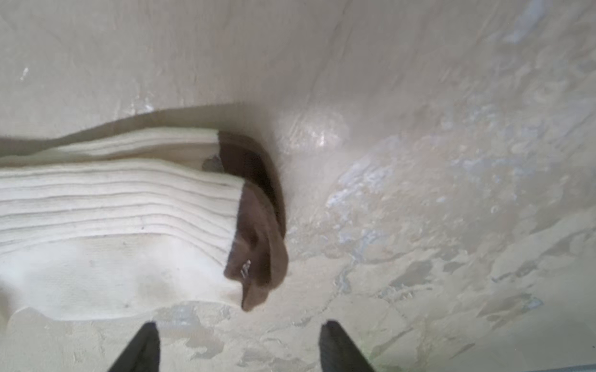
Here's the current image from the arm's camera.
Question: Check if point (54, 346) is closer to camera than point (322, 40).
Answer: no

Question: Could you work out the distance between point (241, 69) and point (103, 189), in m? Roughly is fine. Use a full sentence.
Answer: The distance from point (241, 69) to point (103, 189) is 0.07 metres.

Question: is point (43, 107) behind point (508, 226) depth-wise
Answer: no

Question: Looking at this photo, what's the depth of point (241, 69), in m? Roughly is fine. Use a full sentence.
Answer: The distance between the camera and point (241, 69) comes out to 0.11 metres.

Question: Can you tell me whether point (134, 257) or point (103, 189) is closer to the camera? Use a full sentence.
Answer: When point (134, 257) and point (103, 189) are compared by distance to the camera, the closer is point (103, 189).

Question: Judging from the image, how far is point (322, 40) from point (508, 226), in m? Roughly is fine. Use a full sentence.
Answer: The 3D distance between point (322, 40) and point (508, 226) comes to 0.13 metres.

